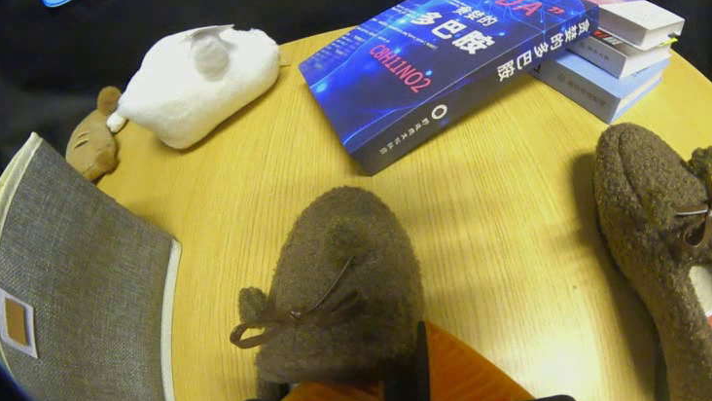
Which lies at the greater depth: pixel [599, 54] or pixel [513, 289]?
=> Pixel [599, 54].
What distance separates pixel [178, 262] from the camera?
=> 252 millimetres.
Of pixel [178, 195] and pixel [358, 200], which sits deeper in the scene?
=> Pixel [178, 195].
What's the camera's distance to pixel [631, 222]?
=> 119 millimetres.
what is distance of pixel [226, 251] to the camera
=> 247 millimetres.
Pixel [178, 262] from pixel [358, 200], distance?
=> 196 millimetres.
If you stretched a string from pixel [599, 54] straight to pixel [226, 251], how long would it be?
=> 394 millimetres.
